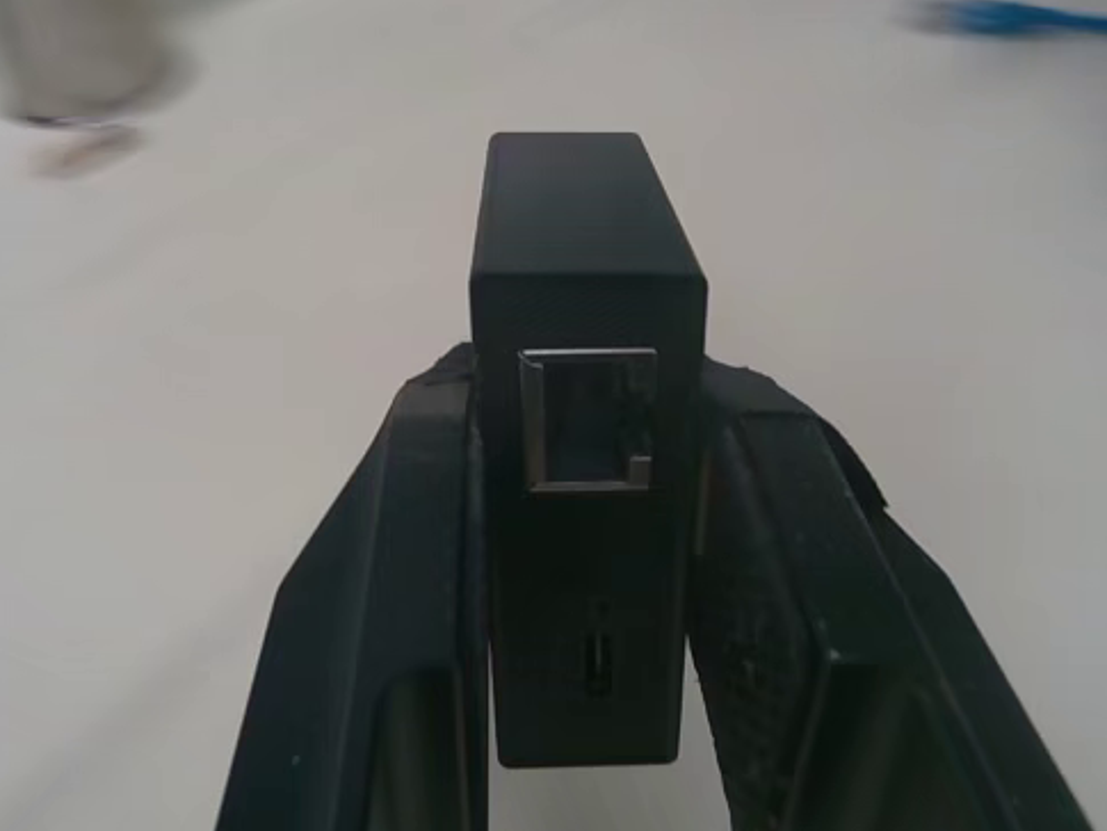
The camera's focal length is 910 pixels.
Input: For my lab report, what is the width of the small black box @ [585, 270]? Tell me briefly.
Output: Maybe 1.8 cm.
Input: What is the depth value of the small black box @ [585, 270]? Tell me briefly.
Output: About 7.3 cm from the camera.
